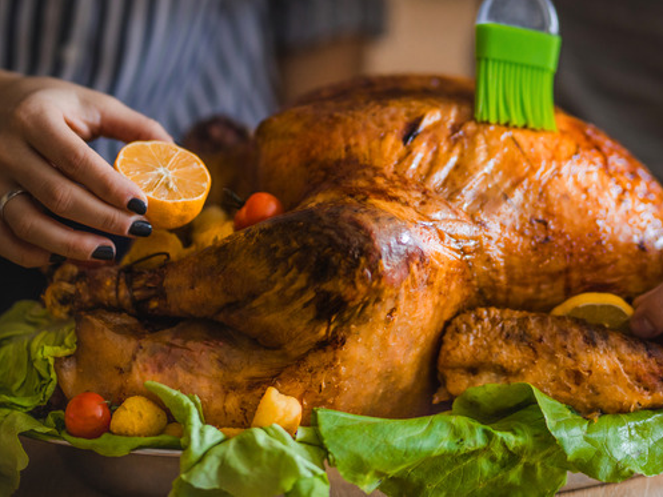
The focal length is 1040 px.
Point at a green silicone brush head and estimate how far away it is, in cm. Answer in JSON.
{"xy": [515, 76], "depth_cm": 65.9}
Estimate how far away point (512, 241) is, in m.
0.625
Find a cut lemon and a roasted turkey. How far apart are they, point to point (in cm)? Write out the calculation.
Cut lemon: at (166, 180), depth ≈ 57.5 cm
Roasted turkey: at (371, 252), depth ≈ 54.7 cm
Gap across the image ≈ 12.0 cm
Depth gap = 57.5 - 54.7 = 2.8 cm
Distance = sqrt(gap across the image^2 + depth gap^2) = sqrt(12.0^2 + 2.8^2) = 12.3 cm
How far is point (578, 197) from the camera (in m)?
0.646
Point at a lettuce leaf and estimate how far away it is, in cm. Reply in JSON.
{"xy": [599, 435], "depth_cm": 55.8}
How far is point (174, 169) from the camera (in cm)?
58.5
